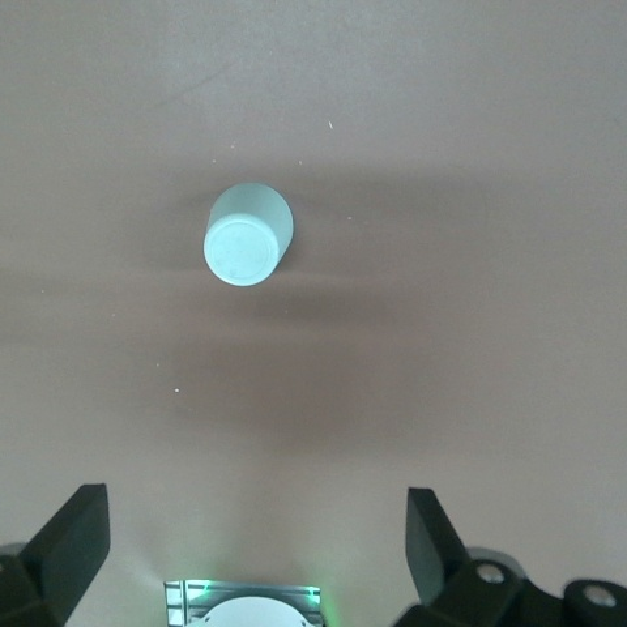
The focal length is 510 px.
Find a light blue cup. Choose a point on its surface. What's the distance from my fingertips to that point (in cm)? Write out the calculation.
Where the fingertips would meet: pixel (262, 499), depth ≈ 16.4 cm
Light blue cup: pixel (250, 221), depth ≈ 36.6 cm
Forward = object depth - fingertip depth = 36.6 - 16.4 = 20.2 cm
Right of the fingertips ≈ -2.2 cm
Down from the fingertips ≈ -12.8 cm
Distance = sqrt(forward^2 + right^2 + down^2) = sqrt(20.2^2 + (-2.2)^2 + (-12.8)^2) = 24.0 cm
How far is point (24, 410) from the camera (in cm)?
53.8
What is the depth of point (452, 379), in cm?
51.4
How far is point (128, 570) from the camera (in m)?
0.63
